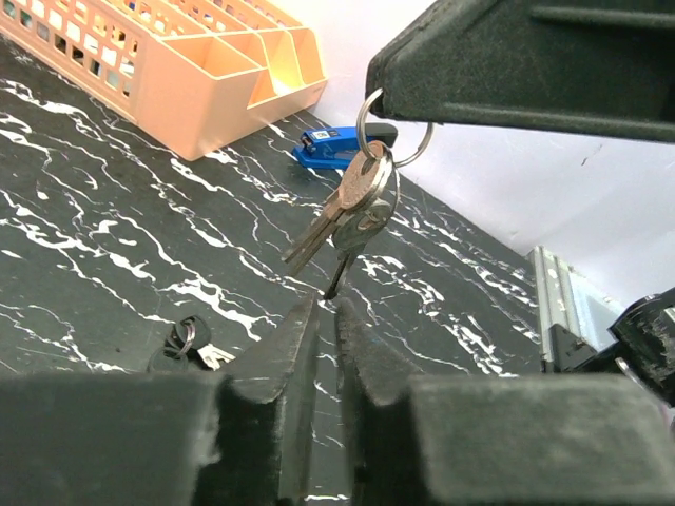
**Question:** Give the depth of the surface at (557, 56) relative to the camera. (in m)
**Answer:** The surface at (557, 56) sits about 0.090 m away.

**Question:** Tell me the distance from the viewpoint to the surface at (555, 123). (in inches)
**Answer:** It's about 3.7 in away.

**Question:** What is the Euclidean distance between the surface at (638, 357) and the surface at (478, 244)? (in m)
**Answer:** Estimated: 0.246 m.

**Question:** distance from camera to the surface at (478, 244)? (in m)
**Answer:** Roughly 0.575 m.

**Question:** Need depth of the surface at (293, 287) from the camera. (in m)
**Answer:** It's about 0.347 m away.

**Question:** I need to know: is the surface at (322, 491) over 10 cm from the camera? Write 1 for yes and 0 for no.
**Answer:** 1

